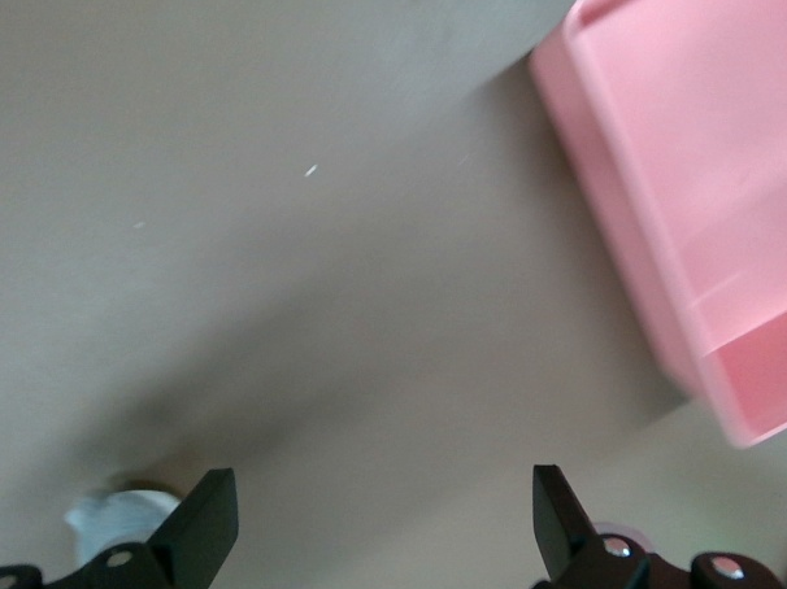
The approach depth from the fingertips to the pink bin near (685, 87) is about 0.24 m.
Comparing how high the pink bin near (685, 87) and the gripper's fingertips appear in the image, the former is higher.
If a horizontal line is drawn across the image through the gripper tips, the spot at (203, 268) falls above it.
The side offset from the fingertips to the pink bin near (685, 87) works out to 0.22 m right.
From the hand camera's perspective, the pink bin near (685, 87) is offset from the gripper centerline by 0.19 m up.
